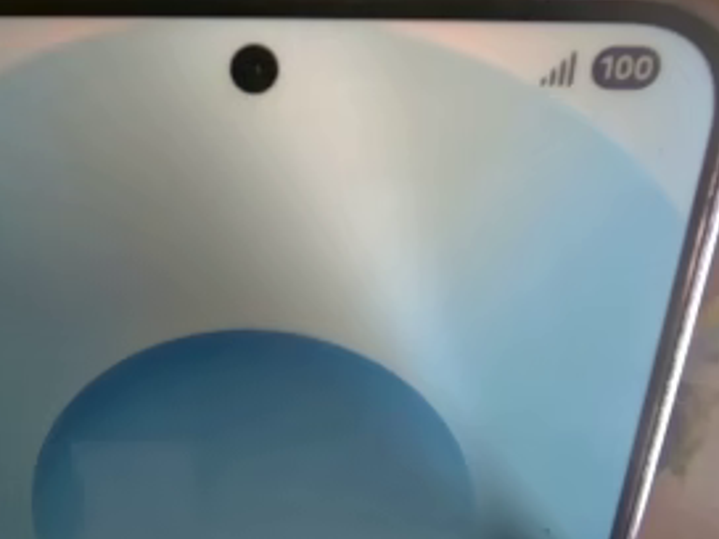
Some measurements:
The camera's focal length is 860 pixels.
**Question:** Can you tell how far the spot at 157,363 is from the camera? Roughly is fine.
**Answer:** 7 cm

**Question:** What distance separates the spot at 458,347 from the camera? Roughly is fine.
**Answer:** 7 cm

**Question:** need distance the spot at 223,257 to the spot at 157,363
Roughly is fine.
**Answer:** 1 cm

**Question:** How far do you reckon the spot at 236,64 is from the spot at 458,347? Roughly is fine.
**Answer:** 3 cm

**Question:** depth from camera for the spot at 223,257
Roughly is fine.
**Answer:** 7 cm

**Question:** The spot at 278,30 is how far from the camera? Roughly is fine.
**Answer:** 6 cm

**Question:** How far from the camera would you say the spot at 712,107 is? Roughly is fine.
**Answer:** 7 cm

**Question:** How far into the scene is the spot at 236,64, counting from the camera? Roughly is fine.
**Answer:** 6 cm

